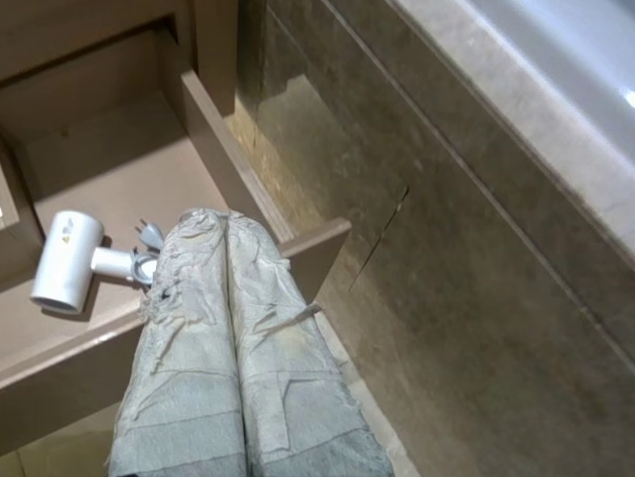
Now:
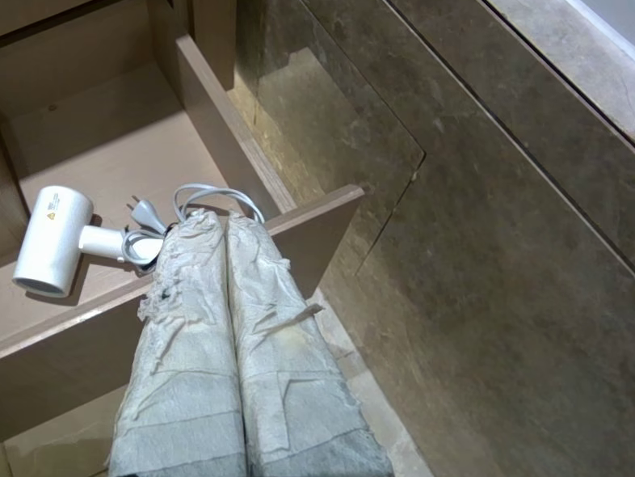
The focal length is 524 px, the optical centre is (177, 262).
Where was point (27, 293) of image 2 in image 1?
[43, 310]
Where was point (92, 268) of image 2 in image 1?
[103, 286]
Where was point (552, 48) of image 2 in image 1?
[510, 111]
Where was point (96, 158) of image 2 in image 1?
[106, 181]
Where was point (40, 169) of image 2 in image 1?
[53, 192]
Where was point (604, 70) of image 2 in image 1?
[554, 131]
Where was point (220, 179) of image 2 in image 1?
[221, 203]
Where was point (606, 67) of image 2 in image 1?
[555, 129]
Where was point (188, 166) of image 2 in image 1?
[192, 190]
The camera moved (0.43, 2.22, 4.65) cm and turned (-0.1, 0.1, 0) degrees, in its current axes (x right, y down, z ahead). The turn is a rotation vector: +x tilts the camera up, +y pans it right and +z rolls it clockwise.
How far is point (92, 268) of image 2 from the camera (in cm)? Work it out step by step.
In image 1: (103, 286)
Lens distortion: small
Corrected for the turn = (103, 286) rotated by (0.1, -0.1, 0) degrees = (102, 285)
Shift in y = 285 − 268 = 17 px
Pixels from centre = 285 − 262 = 23 px
Depth = (focal length × move down − pixels from centre × move ahead) ÷ shift = (524 × 2.22 − 23 × 4.65) ÷ 17 = (1163.28 − 106.95) ÷ 17 = 1056.33 ÷ 17 = 62.1 cm
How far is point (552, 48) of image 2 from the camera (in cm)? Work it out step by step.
In image 1: (510, 111)
Lens distortion: small
Corrected for the turn = (510, 111) rotated by (0.1, -0.1, 0) degrees = (509, 110)
Shift in y = 110 − 48 = 62 px
Pixels from centre = 110 − 262 = -152 px
Depth = (focal length × move down − pixels from centre × move ahead) ÷ shift = (524 × 2.22 − (-152) × 4.65) ÷ 62 = (1163.28 − (-706.8)) ÷ 62 = 1870.08 ÷ 62 = 30.2 cm
